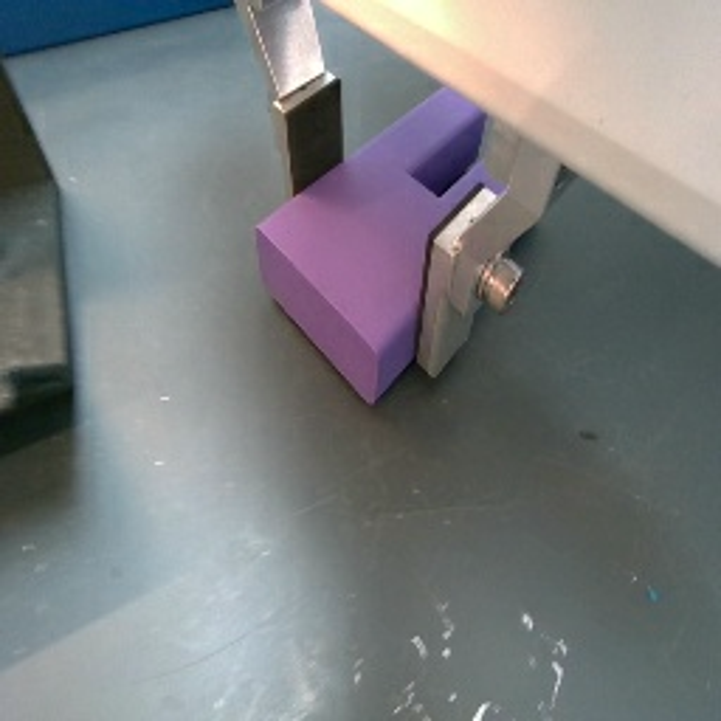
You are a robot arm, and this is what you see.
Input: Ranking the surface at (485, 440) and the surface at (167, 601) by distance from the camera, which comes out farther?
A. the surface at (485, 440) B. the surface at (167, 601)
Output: A
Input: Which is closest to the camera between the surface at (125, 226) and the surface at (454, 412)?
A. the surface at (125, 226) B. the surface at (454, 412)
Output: B
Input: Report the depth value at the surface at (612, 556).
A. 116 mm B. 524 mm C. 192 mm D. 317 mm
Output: A
